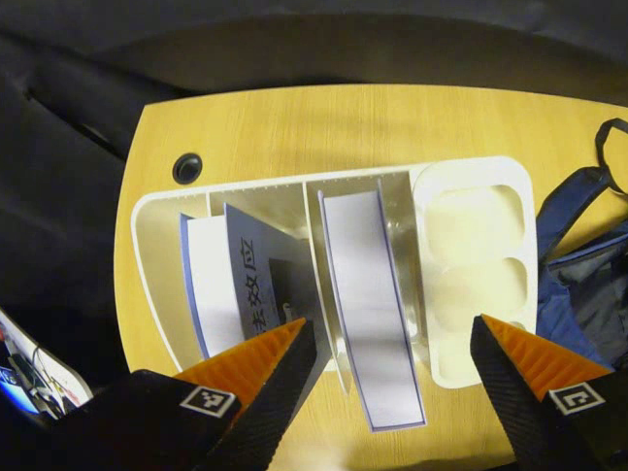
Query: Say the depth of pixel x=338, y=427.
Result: 36.1cm
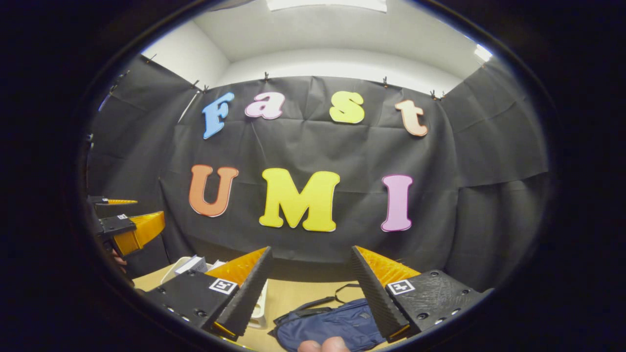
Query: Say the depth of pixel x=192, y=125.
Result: 73.7cm
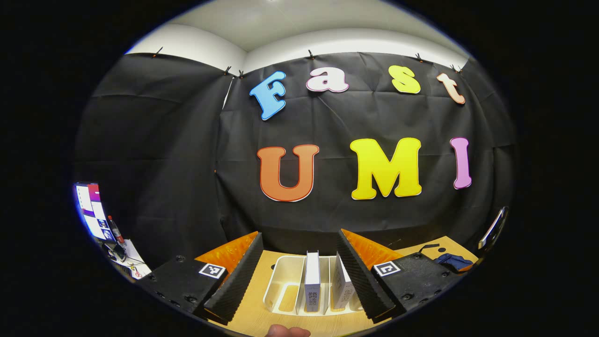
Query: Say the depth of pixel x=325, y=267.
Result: 35.6cm
